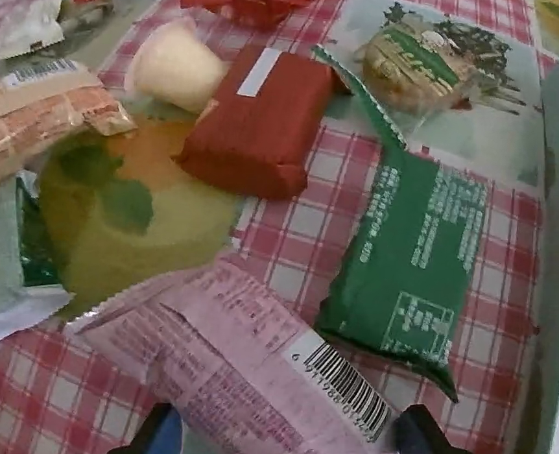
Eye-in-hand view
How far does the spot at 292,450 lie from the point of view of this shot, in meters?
0.089 meters

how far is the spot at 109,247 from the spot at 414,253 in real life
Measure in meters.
0.122 meters

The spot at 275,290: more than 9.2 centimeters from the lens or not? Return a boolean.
true

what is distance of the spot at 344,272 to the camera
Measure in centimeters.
12.5 centimeters

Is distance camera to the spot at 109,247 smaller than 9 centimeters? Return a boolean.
false

